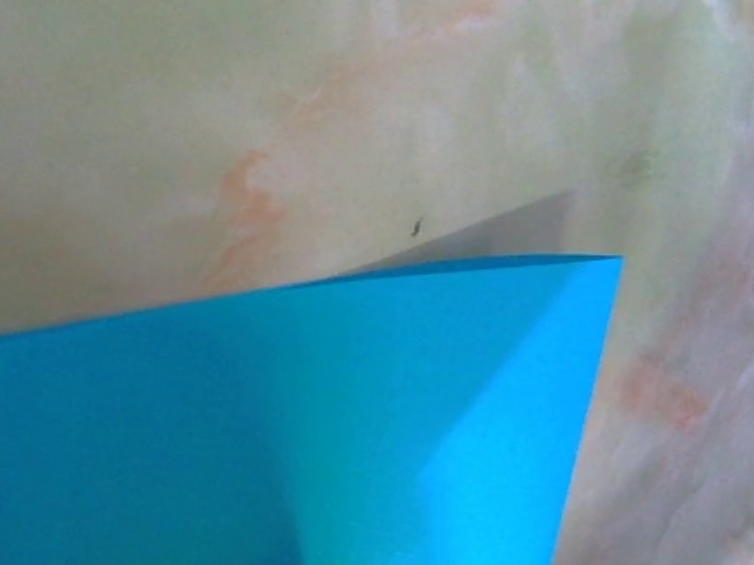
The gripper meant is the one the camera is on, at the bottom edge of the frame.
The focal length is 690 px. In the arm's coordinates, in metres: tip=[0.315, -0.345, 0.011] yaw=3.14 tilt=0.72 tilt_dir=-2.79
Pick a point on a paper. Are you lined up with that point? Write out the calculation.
Paper: at (238, 432)
Where the gripper would land if lowered straight down: (298, 558)
Error right in the image ≈ -0.012 m
Error up in the image ≈ 0.023 m
Image right, in the arm's axes = (cos(yaw), sin(yaw)) = (cos(3.14), sin(3.14)) = (-1.000, 0.002)
Image up, in the arm's axes = (-sin(yaw), cos(yaw)) = (-0.002, -1.000)
Move = error right · image right + error up · image up = -0.012 · (-1.000, 0.002) + 0.023 · (-0.002, -1.000) = (0.012, -0.023) m
New position = tip + move = (0.315, -0.345) + (0.012, -0.023) = (0.327, -0.368) m
Distance to move = √(0.012² + (-0.023)²) = 0.026 m
Lined up (within 0.02 m)? 0.026 ≥ 0.02, so no
